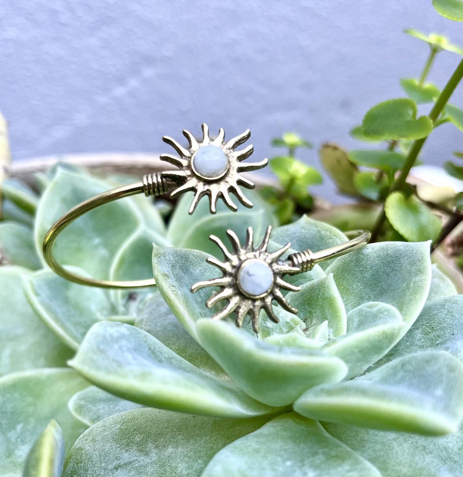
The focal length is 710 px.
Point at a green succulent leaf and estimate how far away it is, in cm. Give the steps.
Position in the image: (156, 374)
Edges: (81, 344), (272, 410)
Apparent size = sqrt((272 - 81)^2 + (410 - 344)^2) = 202 px
Real size ≈ 3.3 cm
Depth = focal length * real size / apparent size = 710 * 3.3 / 202 = 11.6 cm
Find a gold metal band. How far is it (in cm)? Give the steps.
Position in the image: (149, 187)
Edges: (46, 233), (366, 242)
Apparent size = sqrt((366 - 46)^2 + (242 - 233)^2) = 320 px
Real size ≈ 6.4 cm
Depth = focal length * real size / apparent size = 710 * 6.4 / 320 = 14.2 cm
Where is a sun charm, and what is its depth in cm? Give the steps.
Position in the image: (249, 279)
Edges: (251, 228), (252, 329)
Apparent size = sqrt((252 - 251)^2 + (329 - 228)^2) = 101 px
Real size ≈ 1.9 cm
Depth = focal length * real size / apparent size = 710 * 1.9 / 101 = 13.4 cm
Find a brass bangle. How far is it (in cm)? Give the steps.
Position in the image: (191, 175)
Edges: (48, 261), (250, 145)
Apparent size = sqrt((250 - 48)^2 + (261 - 145)^2) = 233 px
Real size ≈ 4.7 cm
Depth = focal length * real size / apparent size = 710 * 4.7 / 233 = 14.3 cm
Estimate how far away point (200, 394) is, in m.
0.114
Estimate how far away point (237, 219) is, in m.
0.169
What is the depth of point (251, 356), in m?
0.111
